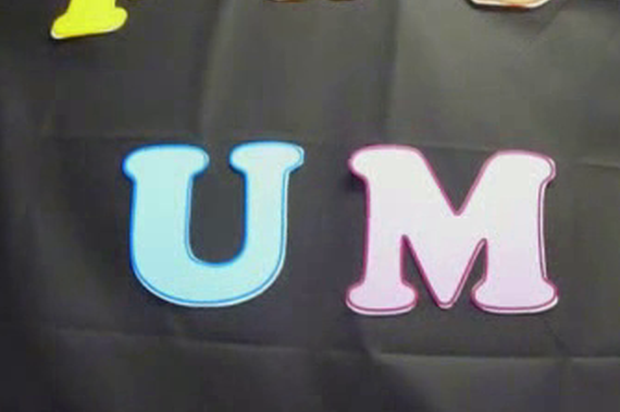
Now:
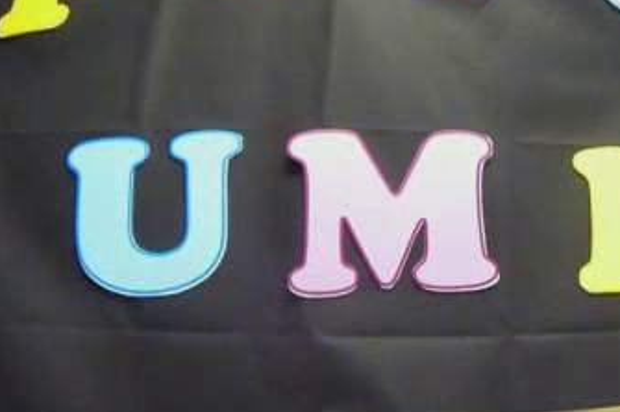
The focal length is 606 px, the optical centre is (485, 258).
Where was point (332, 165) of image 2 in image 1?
[394, 182]
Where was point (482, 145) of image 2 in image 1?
[544, 166]
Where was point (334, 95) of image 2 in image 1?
[396, 111]
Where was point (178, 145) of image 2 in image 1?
[238, 155]
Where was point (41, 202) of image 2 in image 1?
[95, 207]
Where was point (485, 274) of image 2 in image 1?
[544, 296]
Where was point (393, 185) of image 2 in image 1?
[454, 204]
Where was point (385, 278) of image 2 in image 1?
[444, 297]
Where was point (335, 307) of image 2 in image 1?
[393, 325]
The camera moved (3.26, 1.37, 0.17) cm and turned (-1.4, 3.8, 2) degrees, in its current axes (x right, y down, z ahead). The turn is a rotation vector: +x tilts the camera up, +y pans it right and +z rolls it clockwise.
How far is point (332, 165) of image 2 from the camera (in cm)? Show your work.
Same point in image 1: (394, 182)
Lens distortion: too large to triangulate
Depth by eye ≈ 97.8 cm
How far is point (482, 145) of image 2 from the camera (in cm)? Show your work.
Same point in image 1: (544, 166)
Lens distortion: too large to triangulate
Depth by eye ≈ 103.6 cm
